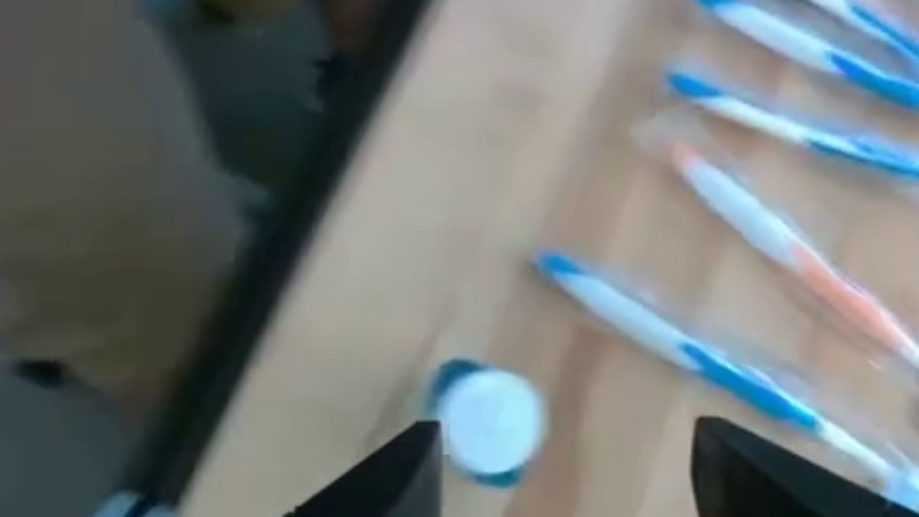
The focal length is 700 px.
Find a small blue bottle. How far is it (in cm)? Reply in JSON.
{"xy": [485, 423], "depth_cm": 15.1}
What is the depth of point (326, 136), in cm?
24.8
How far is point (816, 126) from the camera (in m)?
0.286
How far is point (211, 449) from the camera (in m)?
0.223
